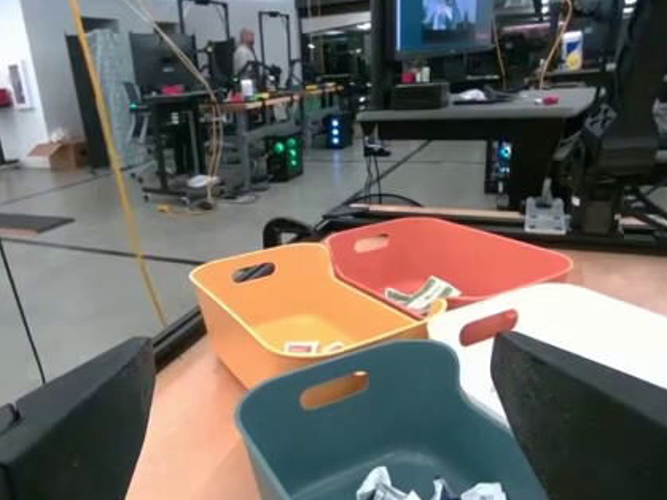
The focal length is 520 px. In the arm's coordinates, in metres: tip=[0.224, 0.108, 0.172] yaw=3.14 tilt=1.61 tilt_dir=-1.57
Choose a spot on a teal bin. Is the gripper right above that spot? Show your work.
Teal bin: at (400, 422)
Spot straight below the gripper: below the picture
Offset right in the picture ≈ 0.062 m
Offset up in the picture ≈ 0.191 m
Picture right, in the arm's axes = (cos(yaw), sin(yaw)) = (cos(3.14), sin(3.14)) = (-1.000, 0.002)
Picture up, in the arm's axes = (-sin(yaw), cos(yaw)) = (-0.002, -1.000)
Move = offset right × picture right + offset up × picture up = 0.062 × (-1.000, 0.002) + 0.191 × (-0.002, -1.000) = (-0.062, -0.191) m
Goal = tip + move = (0.224, 0.108) + (-0.062, -0.191) = (0.162, -0.083) m
Distance to move = √((-0.062)² + (-0.191)²) = 0.201 m
Lined up (within 0.02 m)? 0.201 ≥ 0.02, so no
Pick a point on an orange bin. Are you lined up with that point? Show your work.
Orange bin: at (293, 304)
Spot straight below the gripper: below the picture
Offset right in the picture ≈ -0.001 m
Offset up in the picture ≈ 0.393 m
Picture right, in the arm's axes = (cos(yaw), sin(yaw)) = (cos(3.14), sin(3.14)) = (-1.000, 0.002)
Picture up, in the arm's axes = (-sin(yaw), cos(yaw)) = (-0.002, -1.000)
Move = offset right × picture right + offset up × picture up = -0.001 × (-1.000, 0.002) + 0.393 × (-0.002, -1.000) = (0.000, -0.393) m
Goal = tip + move = (0.224, 0.108) + (0.000, -0.393) = (0.224, -0.285) m
Distance to move = √(0.000² + (-0.393)²) = 0.393 m
Lined up (within 0.02 m)? 0.393 ≥ 0.02, so no
